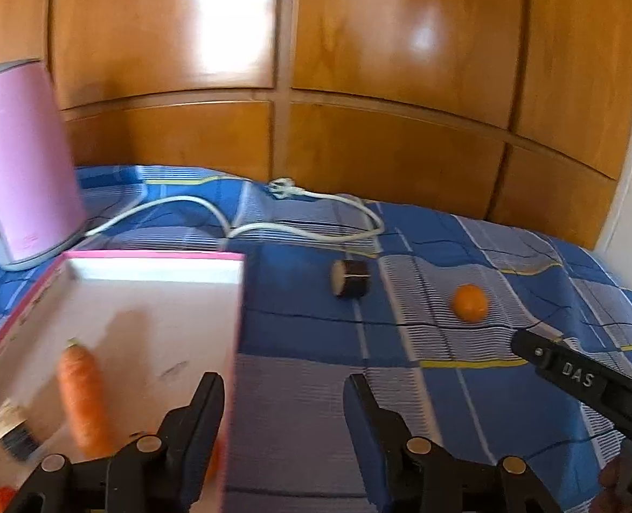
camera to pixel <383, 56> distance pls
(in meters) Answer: 0.408 meters
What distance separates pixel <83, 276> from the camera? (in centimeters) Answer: 26.4 centimeters
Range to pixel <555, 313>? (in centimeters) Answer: 30.7 centimeters
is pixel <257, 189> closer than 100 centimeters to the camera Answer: Yes
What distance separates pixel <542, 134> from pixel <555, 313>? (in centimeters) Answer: 35.3 centimeters
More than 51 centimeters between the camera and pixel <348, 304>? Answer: No
